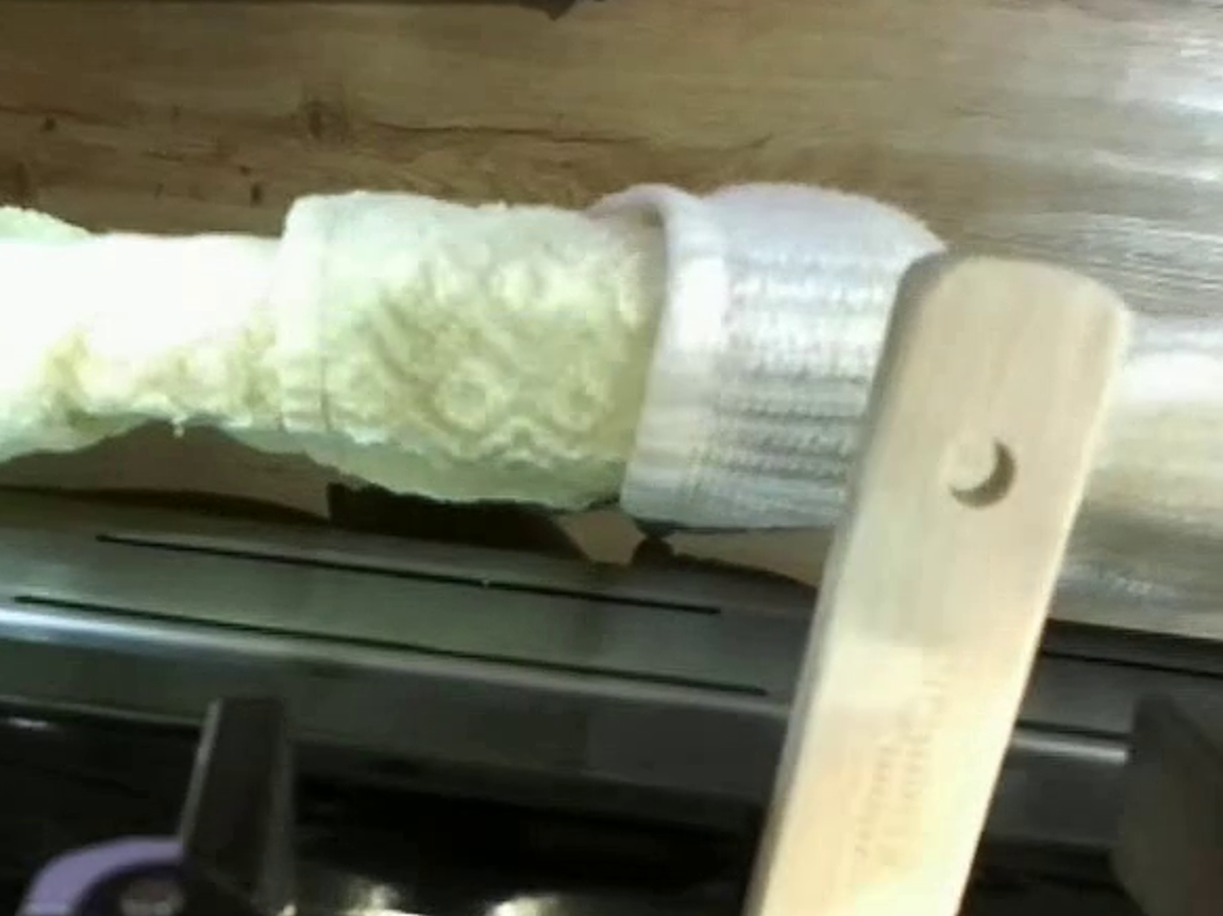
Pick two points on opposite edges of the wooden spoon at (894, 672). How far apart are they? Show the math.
Real span ≈ 2.5 cm
Endpoints: (807, 649), (1020, 707)
Span in the image = sqrt((1020 - 807)^2 + (707 - 649)^2) = 221 px
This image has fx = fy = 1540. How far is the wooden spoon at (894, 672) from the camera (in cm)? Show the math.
Distance from the camera = focal length * real span / span in the image = 1540 * 2.5 / 221 = 17.4 cm
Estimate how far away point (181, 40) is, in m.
1.08
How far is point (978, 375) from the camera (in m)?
0.17
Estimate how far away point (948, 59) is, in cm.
104.8
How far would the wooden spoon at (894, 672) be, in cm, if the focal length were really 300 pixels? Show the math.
Distance from the camera = focal length * real span / span in the image = 300 * 2.5 / 221 = 3.4 cm
